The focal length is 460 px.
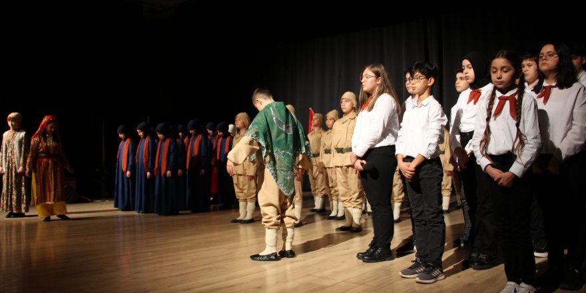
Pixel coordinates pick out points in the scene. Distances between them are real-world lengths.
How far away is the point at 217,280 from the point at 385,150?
4.67ft

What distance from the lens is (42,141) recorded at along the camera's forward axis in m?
6.15

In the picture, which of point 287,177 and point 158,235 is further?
point 158,235

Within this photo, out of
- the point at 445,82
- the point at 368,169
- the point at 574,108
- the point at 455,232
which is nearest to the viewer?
the point at 574,108

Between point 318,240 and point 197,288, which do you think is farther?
point 318,240

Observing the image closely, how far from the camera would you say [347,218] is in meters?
4.85

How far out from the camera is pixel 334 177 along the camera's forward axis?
5598mm

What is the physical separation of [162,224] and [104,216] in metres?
1.71

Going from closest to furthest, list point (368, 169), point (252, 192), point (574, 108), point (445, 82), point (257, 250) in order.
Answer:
point (574, 108), point (368, 169), point (257, 250), point (252, 192), point (445, 82)

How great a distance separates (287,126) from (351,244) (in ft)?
4.34

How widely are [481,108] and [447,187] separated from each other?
4.47 meters

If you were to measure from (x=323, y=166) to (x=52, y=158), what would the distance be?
3716mm

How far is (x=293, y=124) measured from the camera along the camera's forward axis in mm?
3539

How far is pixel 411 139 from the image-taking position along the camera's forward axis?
2.82 metres

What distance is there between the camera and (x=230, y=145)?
308 inches

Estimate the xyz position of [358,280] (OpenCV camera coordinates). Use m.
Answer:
(0.40, 0.82, 2.82)

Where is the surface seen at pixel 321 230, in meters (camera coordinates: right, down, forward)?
(0.31, 0.91, 4.95)

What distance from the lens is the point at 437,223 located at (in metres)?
2.75

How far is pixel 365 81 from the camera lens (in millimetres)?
3340

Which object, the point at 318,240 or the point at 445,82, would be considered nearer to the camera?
the point at 318,240

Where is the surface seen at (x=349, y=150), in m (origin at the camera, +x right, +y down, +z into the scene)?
(0.62, 0.04, 4.99)

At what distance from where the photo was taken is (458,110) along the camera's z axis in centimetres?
323

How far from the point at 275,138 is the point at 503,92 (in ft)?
5.27
